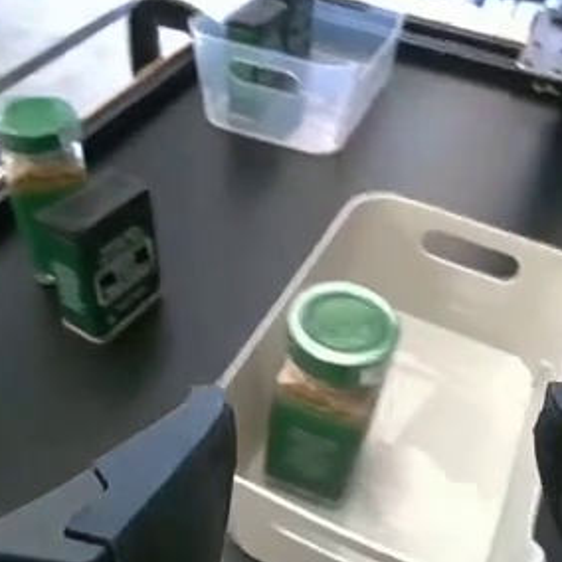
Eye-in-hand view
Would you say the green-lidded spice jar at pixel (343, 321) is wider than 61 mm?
No
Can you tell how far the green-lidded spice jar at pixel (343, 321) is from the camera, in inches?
10.0
